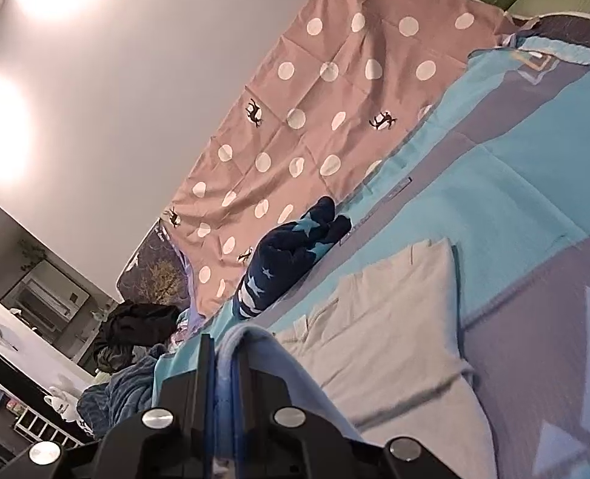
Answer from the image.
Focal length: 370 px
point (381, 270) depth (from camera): 473 mm
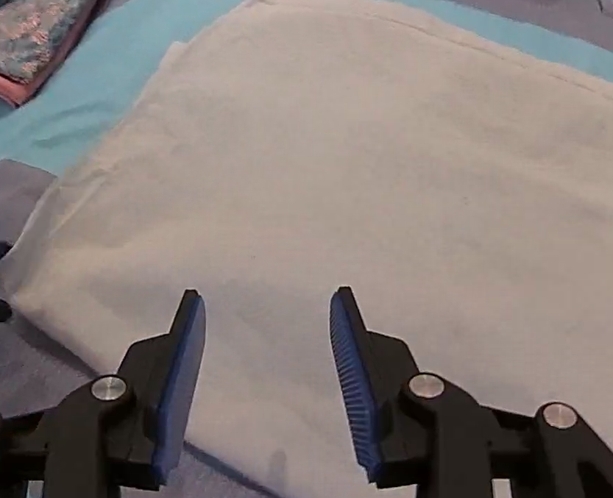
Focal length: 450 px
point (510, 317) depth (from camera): 210 mm
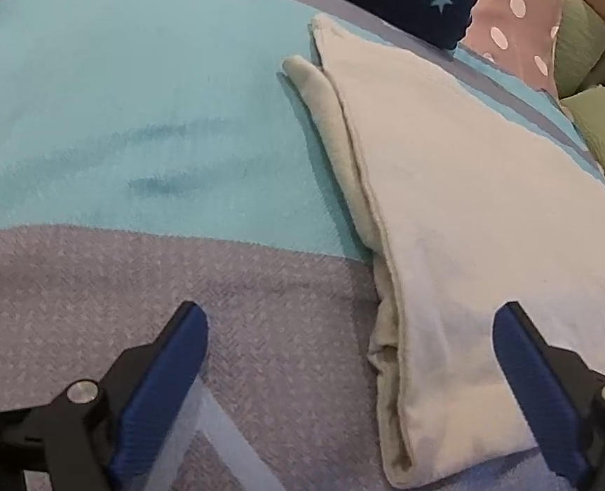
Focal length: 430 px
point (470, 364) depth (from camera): 154 mm
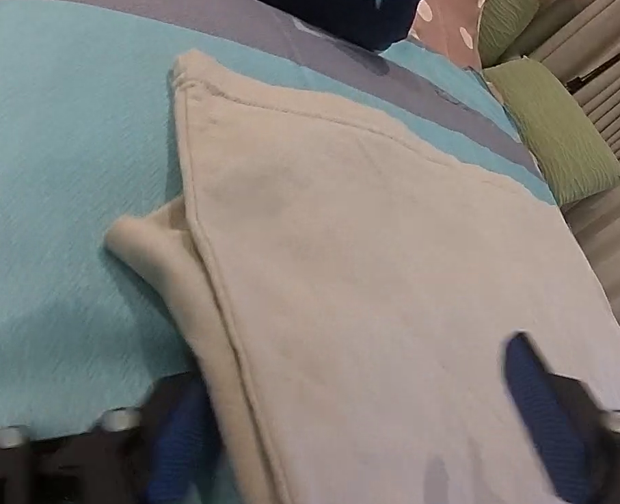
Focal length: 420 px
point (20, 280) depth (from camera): 93 mm
